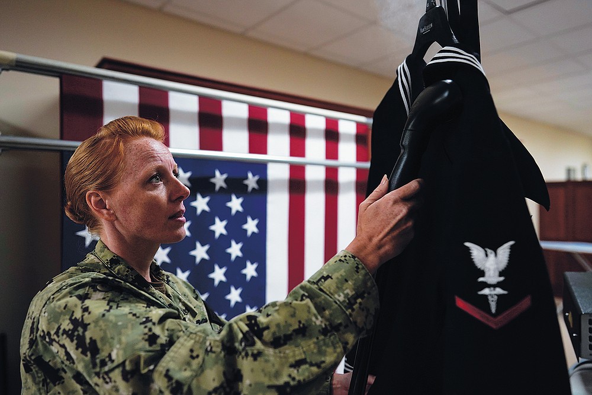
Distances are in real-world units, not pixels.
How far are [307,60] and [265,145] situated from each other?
162 cm

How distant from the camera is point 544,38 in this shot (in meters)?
3.17

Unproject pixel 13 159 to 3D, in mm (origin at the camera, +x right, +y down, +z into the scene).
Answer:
(-1299, -173, 1900)

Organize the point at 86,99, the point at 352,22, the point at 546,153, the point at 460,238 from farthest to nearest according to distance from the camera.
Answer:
the point at 546,153 > the point at 352,22 > the point at 86,99 > the point at 460,238

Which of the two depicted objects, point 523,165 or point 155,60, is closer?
point 523,165

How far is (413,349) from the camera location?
0.70 m

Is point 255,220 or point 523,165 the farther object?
point 255,220

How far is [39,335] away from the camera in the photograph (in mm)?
732

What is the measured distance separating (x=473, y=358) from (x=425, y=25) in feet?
1.92

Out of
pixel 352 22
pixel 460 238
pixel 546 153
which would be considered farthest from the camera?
pixel 546 153

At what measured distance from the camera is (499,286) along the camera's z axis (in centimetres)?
54

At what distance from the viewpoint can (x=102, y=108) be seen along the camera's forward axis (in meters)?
1.53

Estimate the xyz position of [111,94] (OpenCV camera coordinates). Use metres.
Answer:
(-0.69, -0.38, 1.55)

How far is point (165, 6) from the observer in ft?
8.07

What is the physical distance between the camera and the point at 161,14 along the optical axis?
2.53 m

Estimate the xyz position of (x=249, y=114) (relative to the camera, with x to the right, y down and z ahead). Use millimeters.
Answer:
(-213, -378, 1893)

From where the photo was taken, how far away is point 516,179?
21.8 inches

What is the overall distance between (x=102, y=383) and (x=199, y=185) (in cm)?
114

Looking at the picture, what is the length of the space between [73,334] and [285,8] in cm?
233

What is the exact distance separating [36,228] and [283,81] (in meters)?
1.94

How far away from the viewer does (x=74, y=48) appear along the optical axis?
2203 millimetres

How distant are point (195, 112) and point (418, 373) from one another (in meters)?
1.39

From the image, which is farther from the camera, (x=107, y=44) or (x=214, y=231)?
(x=107, y=44)
